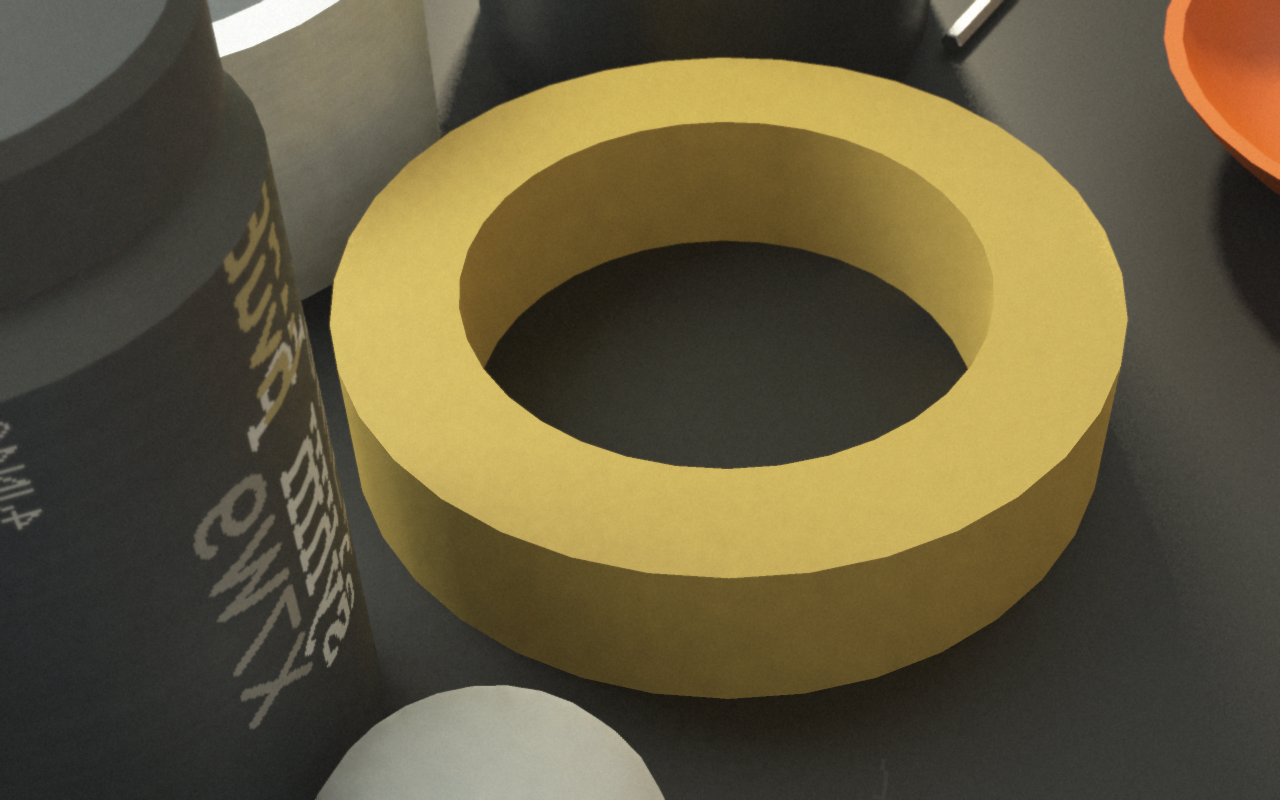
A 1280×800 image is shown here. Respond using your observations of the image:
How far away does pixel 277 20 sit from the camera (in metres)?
0.262

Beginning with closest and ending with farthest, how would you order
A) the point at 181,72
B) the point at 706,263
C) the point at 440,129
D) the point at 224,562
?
the point at 181,72 → the point at 224,562 → the point at 706,263 → the point at 440,129

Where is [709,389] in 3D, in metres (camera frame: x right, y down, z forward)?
(0.011, -0.002, 0.272)

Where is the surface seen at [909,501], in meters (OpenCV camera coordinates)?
(0.034, 0.013, 0.222)

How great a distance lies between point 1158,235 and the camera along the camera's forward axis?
0.970ft

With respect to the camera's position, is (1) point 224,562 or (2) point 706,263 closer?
(1) point 224,562

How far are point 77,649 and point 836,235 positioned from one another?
0.521 ft

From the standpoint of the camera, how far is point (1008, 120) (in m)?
0.320

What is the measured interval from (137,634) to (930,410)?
11.0cm

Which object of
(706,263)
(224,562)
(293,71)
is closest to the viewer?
(224,562)

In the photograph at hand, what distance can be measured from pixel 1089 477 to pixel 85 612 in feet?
0.455

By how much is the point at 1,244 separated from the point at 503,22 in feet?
0.653

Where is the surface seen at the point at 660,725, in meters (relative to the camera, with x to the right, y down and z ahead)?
(0.003, 0.042, 0.228)

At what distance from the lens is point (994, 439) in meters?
0.229

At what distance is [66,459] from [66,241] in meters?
0.020

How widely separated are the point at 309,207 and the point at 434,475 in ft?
0.235

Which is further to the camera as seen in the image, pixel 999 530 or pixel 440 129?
pixel 440 129

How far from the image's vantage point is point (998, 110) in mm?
323

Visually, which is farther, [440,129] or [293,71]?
[440,129]

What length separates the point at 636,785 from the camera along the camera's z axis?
183 mm

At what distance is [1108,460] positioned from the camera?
0.259m

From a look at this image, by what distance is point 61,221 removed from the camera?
0.141m

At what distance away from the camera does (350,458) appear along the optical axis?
0.264 meters
